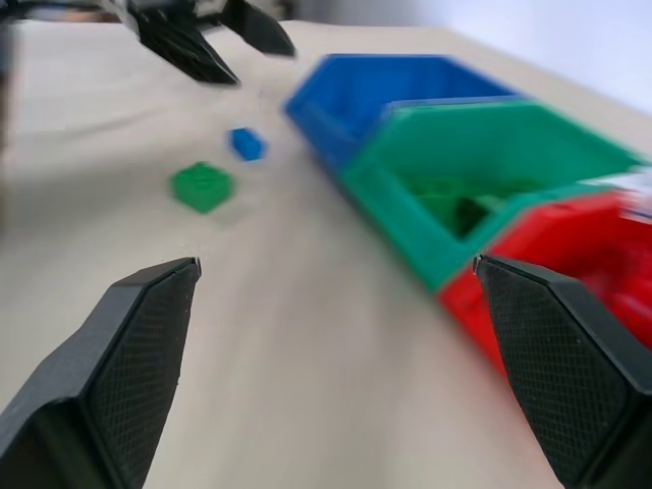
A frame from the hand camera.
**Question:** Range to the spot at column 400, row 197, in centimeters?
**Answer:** around 25.1 cm

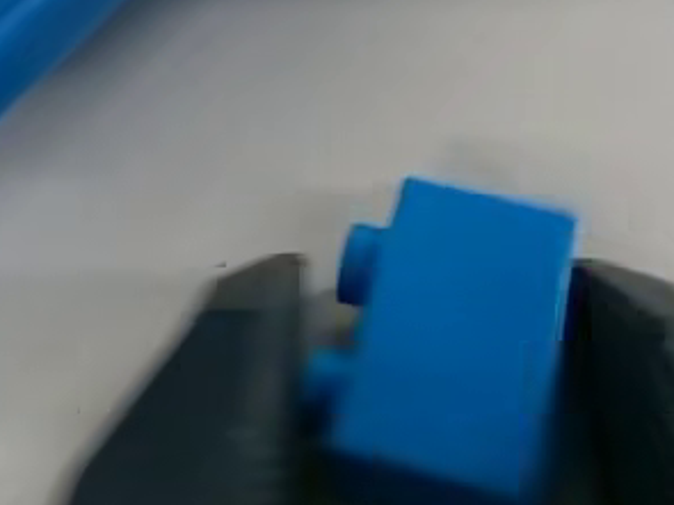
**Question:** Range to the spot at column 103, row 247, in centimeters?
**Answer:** around 9.5 cm

